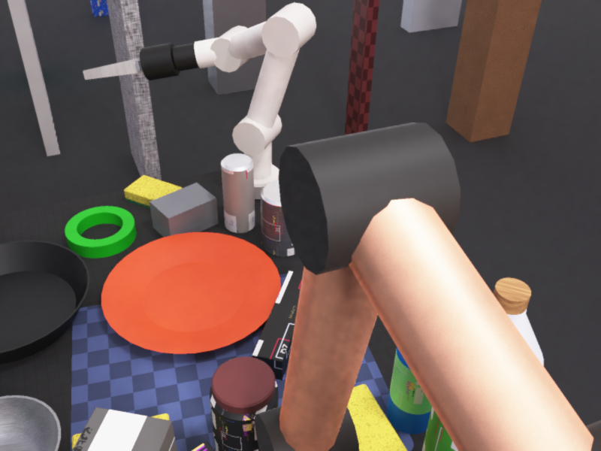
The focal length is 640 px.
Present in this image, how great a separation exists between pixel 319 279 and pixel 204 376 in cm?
51.0

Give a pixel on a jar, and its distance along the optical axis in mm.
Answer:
[240,401], 678 mm

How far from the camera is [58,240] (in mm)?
1085

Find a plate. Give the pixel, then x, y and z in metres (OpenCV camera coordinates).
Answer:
(190, 292), at (-0.169, 0.103, 0.983)

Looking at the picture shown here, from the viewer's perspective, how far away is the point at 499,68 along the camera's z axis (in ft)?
8.374

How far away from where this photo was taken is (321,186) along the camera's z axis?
0.325m

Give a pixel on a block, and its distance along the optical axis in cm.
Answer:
[184,211], 106.4 cm

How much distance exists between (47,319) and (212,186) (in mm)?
413

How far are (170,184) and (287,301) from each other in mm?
387

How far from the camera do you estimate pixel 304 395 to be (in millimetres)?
505

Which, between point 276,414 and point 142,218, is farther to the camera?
point 142,218

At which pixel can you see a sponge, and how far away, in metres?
(148, 191), 1.162 metres

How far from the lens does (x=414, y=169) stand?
0.342 m

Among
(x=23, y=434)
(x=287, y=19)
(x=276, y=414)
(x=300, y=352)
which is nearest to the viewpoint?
(x=300, y=352)

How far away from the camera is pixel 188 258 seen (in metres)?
1.043

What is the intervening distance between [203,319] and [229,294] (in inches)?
2.49

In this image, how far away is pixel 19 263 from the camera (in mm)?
1013

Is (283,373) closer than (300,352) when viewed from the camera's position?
No

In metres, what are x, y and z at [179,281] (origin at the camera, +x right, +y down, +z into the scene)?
(-0.189, 0.088, 1.003)

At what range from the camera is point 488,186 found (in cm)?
246.6

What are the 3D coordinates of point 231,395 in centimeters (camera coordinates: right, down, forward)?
(-7.4, 18.1, 68.4)
